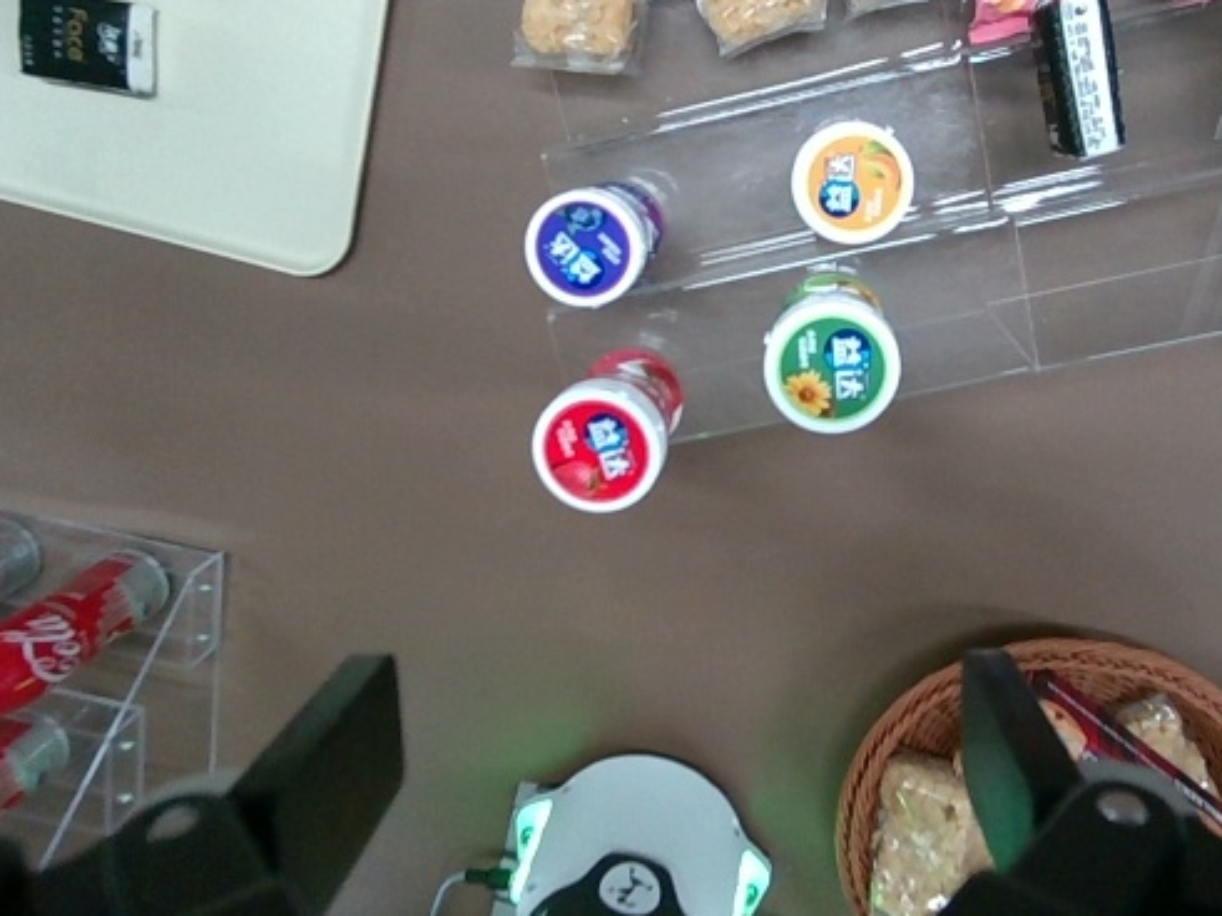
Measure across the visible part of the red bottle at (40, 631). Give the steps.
Real size: about 5.0 cm
Opposite edges: (26, 608), (67, 676)
Size in pixels = sqrt((67 - 26)^2 + (676 - 608)^2) = 79 px
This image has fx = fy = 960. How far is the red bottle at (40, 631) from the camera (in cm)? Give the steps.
Depth = focal length * real size / size in pixels = 960 * 5.0 / 79 = 60.8 cm
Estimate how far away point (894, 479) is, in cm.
63.6
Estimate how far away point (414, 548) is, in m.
0.673
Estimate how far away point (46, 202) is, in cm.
63.9
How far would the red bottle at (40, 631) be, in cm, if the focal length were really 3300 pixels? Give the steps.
Depth = focal length * real size / size in pixels = 3300 * 5.0 / 79 = 208.9 cm
